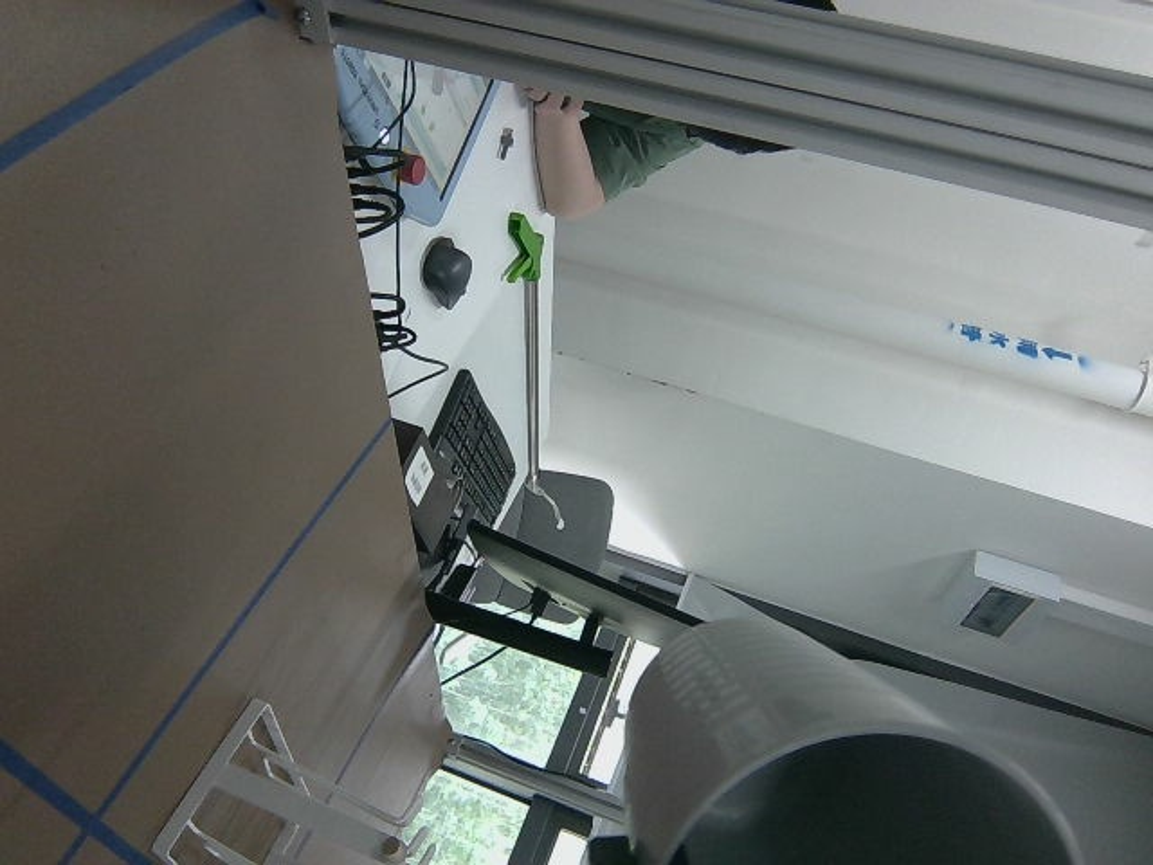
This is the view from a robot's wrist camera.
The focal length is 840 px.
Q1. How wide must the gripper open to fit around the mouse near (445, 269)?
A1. 70 mm.

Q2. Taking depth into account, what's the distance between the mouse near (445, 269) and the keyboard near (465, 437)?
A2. 332 mm.

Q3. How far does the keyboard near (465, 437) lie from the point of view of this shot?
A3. 1272 mm.

